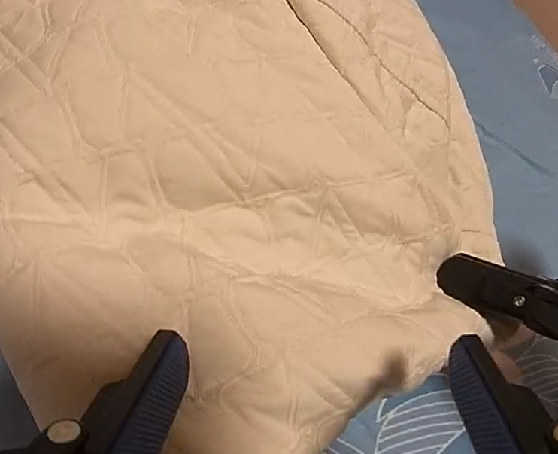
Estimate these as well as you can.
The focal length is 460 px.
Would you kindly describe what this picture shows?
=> A cream quilted piece of fabric lies on blue bedding with a white leafy pattern, with black gripper fingers around its lower edge.
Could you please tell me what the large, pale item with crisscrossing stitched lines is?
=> It is a cream piece of quilted fabric, which looks like part of a garment.
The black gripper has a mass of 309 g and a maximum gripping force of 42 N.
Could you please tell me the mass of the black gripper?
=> 309 g
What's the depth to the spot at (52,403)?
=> 106 millimetres
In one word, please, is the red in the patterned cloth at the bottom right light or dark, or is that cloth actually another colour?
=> Blue
